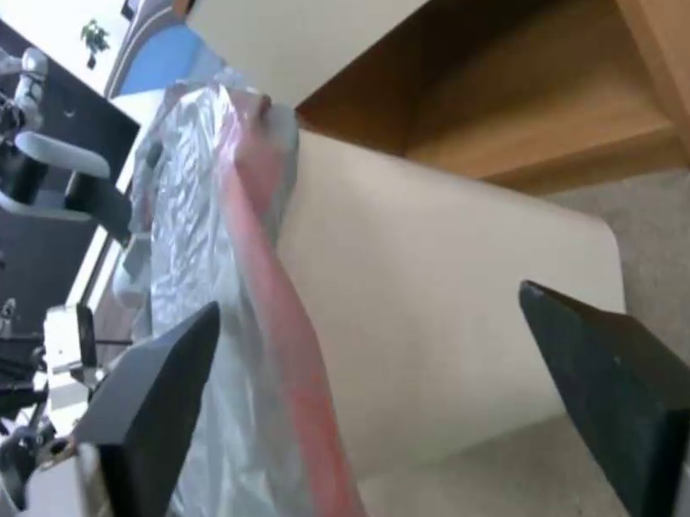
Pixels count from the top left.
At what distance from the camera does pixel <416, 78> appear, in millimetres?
738 millimetres
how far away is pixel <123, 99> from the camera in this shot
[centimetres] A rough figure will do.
537 centimetres
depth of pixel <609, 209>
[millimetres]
486 millimetres
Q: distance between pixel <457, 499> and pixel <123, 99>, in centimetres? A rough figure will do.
601 centimetres
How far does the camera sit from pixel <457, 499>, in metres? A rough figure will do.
0.50 metres
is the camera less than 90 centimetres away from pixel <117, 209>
no
